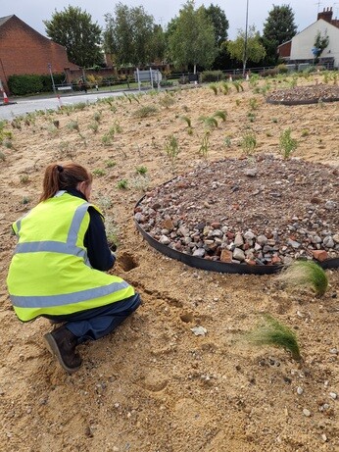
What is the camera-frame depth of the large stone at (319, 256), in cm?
267.0
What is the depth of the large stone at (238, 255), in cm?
274.4
